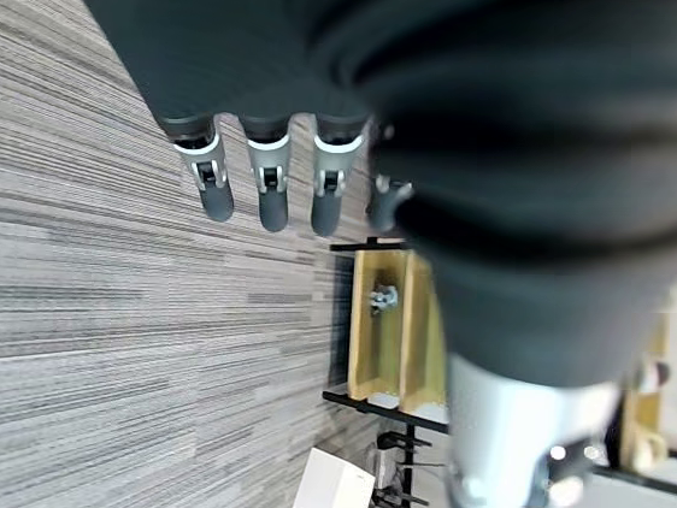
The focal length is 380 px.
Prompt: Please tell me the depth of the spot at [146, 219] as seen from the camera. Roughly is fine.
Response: 29 in

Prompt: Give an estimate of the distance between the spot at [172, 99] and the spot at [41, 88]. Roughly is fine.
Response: 27 in

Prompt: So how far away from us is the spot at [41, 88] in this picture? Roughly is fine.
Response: 23 in

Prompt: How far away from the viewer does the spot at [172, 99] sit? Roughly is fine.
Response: 3 in

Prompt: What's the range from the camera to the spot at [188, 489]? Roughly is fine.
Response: 32 in

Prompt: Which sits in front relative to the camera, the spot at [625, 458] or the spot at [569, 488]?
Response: The spot at [569, 488]

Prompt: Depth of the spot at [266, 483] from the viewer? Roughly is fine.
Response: 41 in

